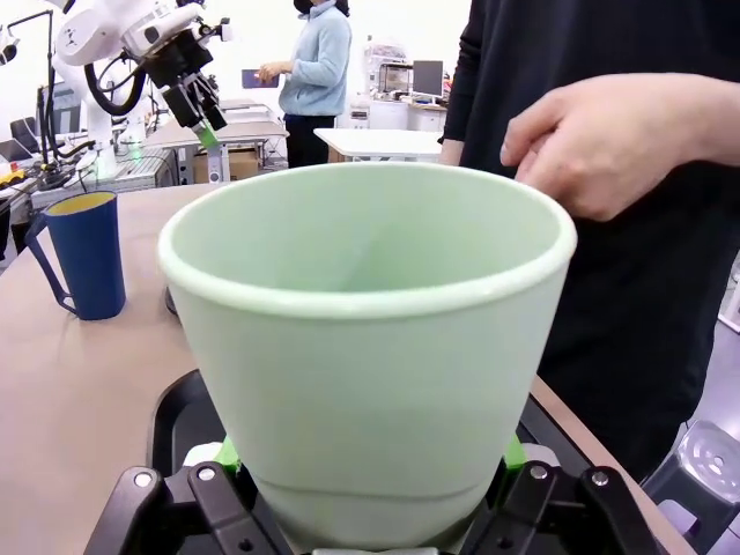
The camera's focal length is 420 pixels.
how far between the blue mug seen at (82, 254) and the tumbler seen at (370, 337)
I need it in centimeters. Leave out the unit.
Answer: 38.0
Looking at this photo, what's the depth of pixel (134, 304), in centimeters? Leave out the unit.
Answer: 39.8
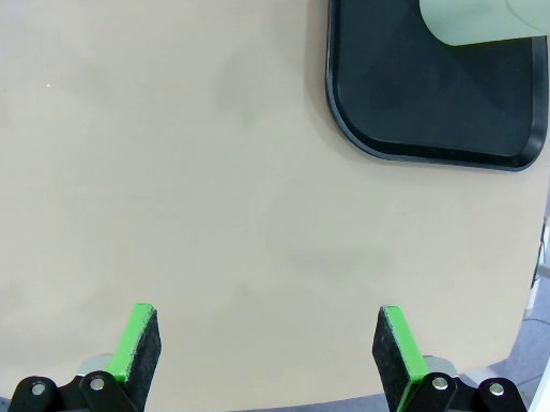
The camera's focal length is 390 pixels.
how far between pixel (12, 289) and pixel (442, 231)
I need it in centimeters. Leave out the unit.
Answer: 39.1
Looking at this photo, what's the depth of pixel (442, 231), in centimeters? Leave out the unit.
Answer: 34.8
